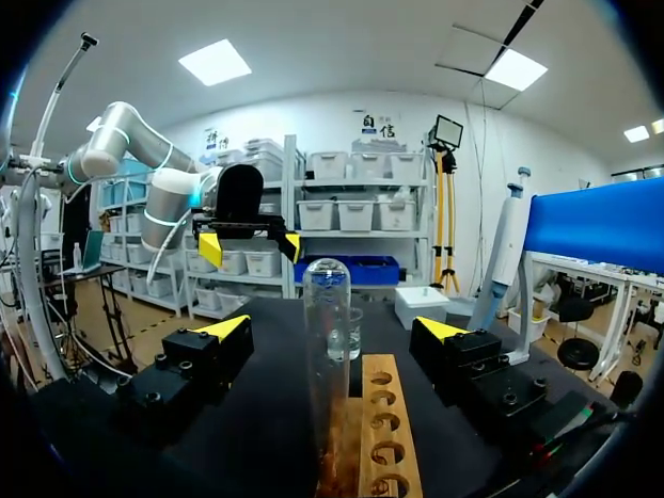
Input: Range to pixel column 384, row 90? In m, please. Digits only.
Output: 2.114
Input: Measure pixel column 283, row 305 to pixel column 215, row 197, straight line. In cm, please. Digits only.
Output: 40.2
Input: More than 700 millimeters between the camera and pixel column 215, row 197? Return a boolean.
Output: False
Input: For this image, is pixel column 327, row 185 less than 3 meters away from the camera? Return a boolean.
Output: True
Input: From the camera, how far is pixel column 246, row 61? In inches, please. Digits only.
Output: 59.4
